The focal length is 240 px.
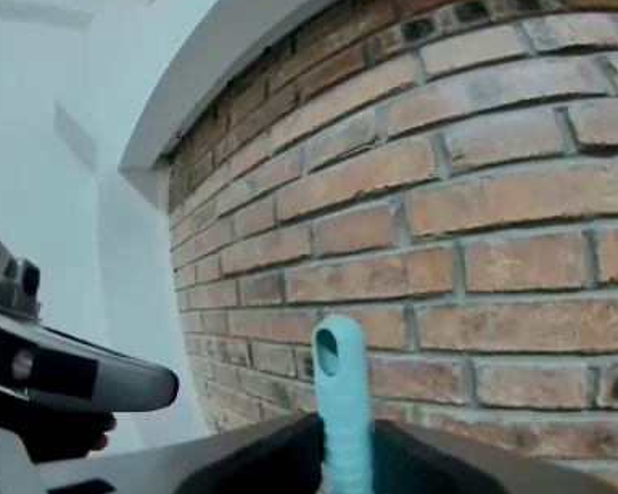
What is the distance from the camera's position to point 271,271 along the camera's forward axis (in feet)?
1.237

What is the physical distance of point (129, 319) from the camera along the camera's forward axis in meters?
0.569

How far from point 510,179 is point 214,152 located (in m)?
0.526

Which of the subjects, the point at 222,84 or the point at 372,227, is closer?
the point at 372,227

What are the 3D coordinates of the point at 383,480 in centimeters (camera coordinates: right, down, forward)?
(2.8, 9.7, 6.9)

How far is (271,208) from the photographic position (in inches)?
14.96

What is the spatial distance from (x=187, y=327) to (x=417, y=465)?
2.226ft

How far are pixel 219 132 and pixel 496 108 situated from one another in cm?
49.7

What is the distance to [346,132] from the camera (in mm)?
294

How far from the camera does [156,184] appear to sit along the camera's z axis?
2.270 feet

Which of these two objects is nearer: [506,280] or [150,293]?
[506,280]

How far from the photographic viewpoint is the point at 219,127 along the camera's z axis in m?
0.509

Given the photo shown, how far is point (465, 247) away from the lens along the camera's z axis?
195 millimetres

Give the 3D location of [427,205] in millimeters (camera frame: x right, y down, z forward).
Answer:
(114, -45, 223)

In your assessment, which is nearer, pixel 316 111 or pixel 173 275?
pixel 316 111

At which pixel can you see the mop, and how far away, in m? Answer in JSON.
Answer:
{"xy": [341, 404], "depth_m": 0.088}

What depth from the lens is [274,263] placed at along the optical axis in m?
0.373

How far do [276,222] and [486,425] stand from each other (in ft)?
1.219
